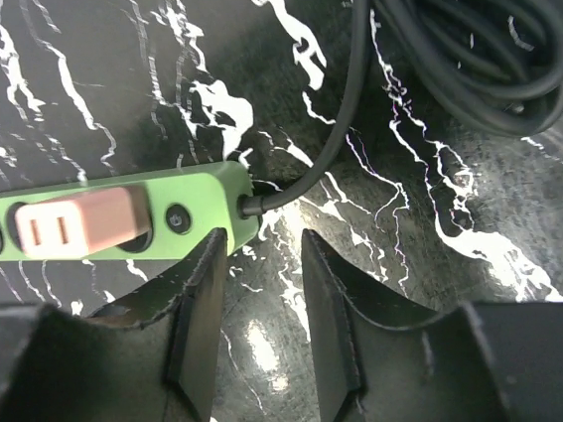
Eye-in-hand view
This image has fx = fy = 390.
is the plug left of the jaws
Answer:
yes
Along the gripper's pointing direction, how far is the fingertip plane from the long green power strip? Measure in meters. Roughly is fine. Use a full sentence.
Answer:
Looking down the gripper's axis, the fingertips are behind the long green power strip by 0.04 metres.
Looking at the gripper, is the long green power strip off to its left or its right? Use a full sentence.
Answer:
The side of the gripper that the long green power strip is on is the left.
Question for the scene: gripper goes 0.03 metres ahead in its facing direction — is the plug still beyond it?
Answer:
no
